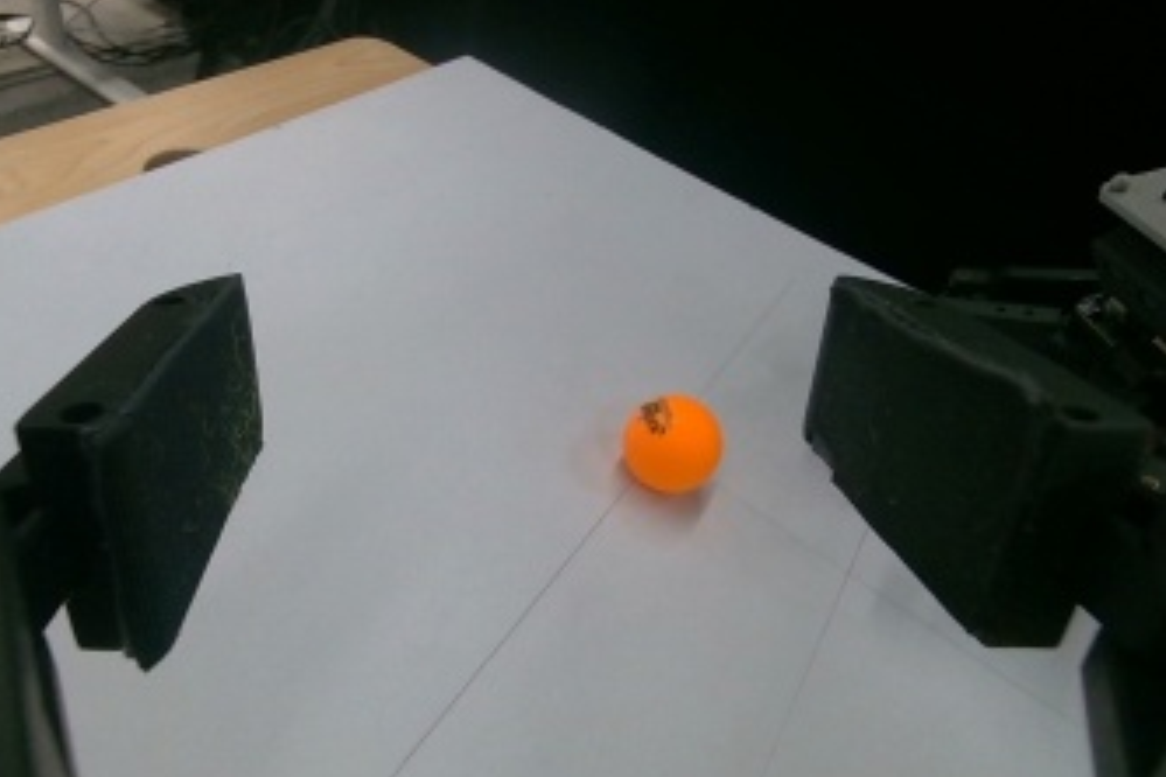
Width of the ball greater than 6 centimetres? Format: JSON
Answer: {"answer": false}
